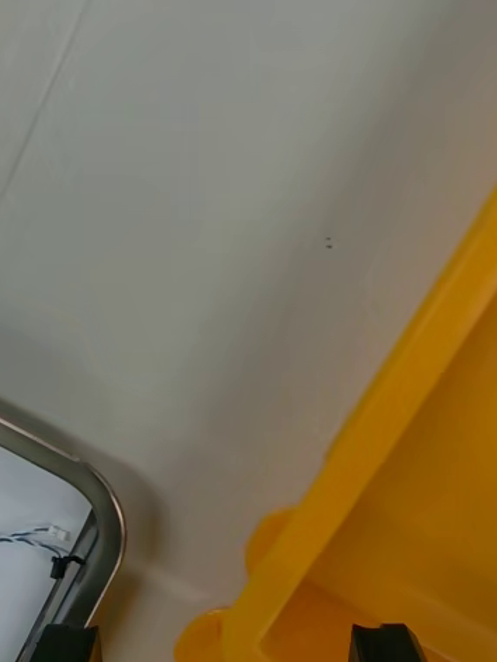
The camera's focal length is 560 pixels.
- What's the camera depth reading for the spot at pixel (381, 513)? Use inches. Answer in JSON.
- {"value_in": 10.2}
- Tell me the distance from the camera to the spot at pixel (34, 554). Use inches. Answer in JSON.
- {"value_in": 10.6}
- Work out how far the spot at pixel (226, 425) is from the camera's viewpoint. Use inches. Answer in JSON.
- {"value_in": 10.2}
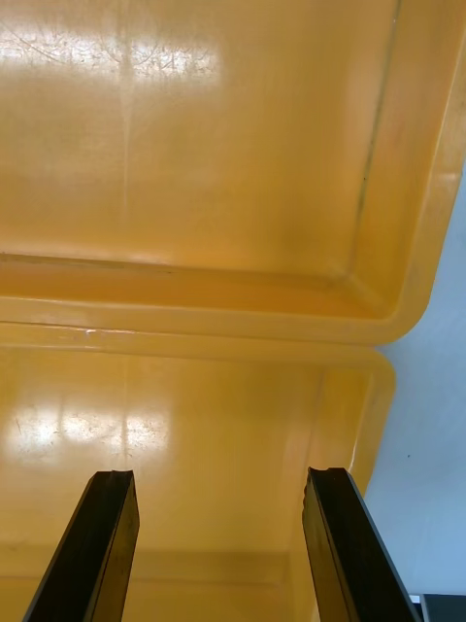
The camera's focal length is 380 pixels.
- What's the camera depth reading for the spot at pixel (24, 181)? Use inches. Answer in JSON.
- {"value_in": 9.4}
- Tell me the distance from the camera to the spot at pixel (383, 123). Use inches. Answer in JSON.
- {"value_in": 8.9}
- Work out how far the spot at pixel (330, 73) is from the camera's viewpoint. Use inches. Answer in JSON.
- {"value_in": 8.7}
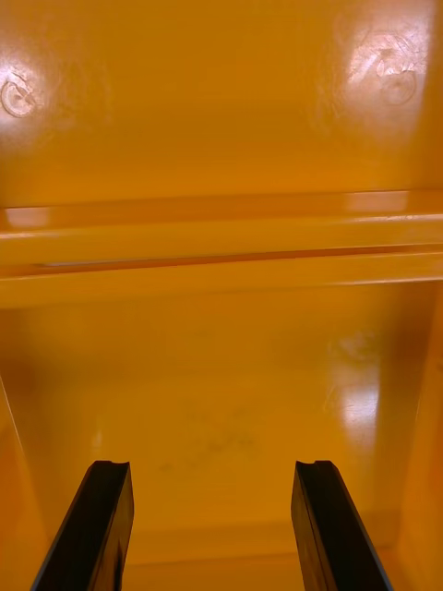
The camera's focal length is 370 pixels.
- What's the camera depth reading for the spot at pixel (264, 120)? Use inches. Answer in JSON.
- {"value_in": 8.0}
- Tell me the distance from the camera to the spot at pixel (299, 371). Use inches. Answer in JSON.
- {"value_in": 10.2}
- Work out how far the spot at pixel (42, 173) is from the camera's viewpoint. Use inches. Answer in JSON.
- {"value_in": 8.1}
